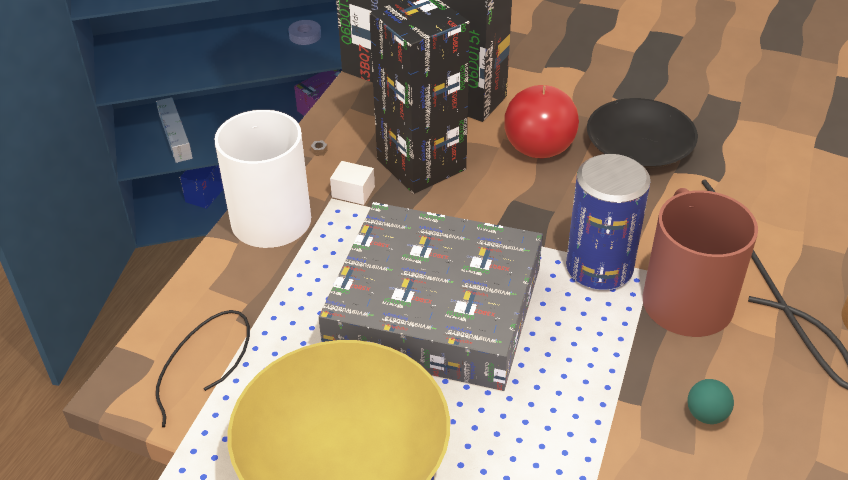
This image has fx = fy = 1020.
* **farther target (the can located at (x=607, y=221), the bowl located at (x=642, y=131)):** The bowl
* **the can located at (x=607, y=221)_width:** 2.5 inches
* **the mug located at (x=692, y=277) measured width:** 3.2 inches
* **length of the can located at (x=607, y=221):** 5.2 inches
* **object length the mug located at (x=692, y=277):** 5.3 inches
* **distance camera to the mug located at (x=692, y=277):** 35.2 inches
